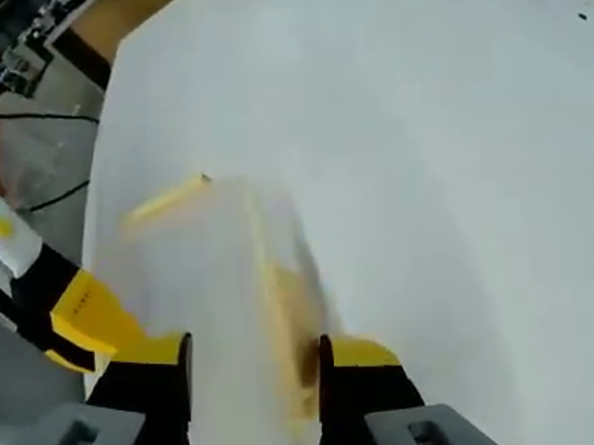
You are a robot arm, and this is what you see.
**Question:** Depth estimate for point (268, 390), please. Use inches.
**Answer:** 6.8 in

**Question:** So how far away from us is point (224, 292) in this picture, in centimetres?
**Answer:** 20.9 cm

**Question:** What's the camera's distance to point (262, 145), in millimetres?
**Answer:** 244 mm

